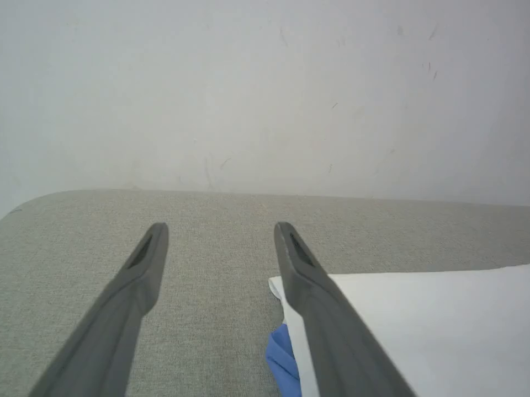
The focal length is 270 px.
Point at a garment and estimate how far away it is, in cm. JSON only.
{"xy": [280, 353], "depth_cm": 19.1}
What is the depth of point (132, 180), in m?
0.575
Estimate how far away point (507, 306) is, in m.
0.226
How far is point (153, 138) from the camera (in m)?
0.530
